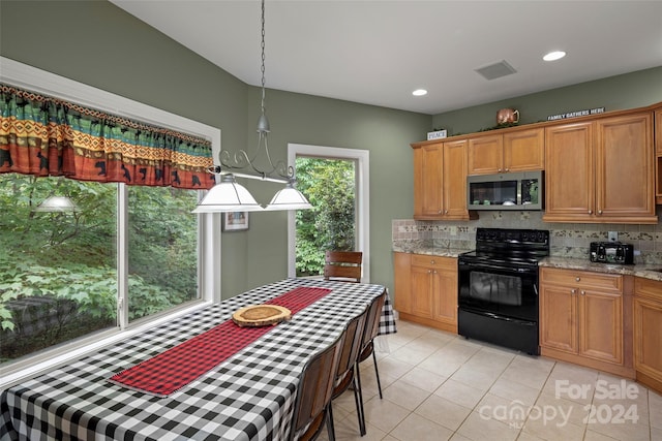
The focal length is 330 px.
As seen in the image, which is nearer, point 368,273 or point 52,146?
point 52,146

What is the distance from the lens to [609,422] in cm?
217

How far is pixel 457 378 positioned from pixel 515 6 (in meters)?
2.75

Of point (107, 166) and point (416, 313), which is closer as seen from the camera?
point (107, 166)

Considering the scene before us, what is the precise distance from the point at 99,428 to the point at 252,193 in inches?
96.6

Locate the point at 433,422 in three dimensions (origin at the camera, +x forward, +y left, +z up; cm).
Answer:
(219, -68, -133)

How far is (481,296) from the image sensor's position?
135 inches

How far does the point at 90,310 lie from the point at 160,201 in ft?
2.78

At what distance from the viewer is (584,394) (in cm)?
252

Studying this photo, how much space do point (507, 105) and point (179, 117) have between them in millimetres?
3485

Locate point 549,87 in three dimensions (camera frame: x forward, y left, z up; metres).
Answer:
(3.46, -2.28, 1.39)

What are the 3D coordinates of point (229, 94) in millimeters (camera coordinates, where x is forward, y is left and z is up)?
(3068, 940, 1164)

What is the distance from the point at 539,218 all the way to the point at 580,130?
0.97 m

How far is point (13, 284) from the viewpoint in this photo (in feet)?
5.48

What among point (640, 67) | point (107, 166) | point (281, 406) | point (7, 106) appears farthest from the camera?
point (640, 67)

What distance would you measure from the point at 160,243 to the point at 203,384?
157 centimetres

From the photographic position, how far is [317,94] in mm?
3641

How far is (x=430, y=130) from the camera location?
451 centimetres

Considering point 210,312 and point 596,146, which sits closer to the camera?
point 210,312

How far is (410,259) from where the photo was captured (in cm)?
403

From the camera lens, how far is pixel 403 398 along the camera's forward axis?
2473mm

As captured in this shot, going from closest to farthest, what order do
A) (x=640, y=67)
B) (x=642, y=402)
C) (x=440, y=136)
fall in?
(x=642, y=402), (x=640, y=67), (x=440, y=136)

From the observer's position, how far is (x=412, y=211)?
4375mm
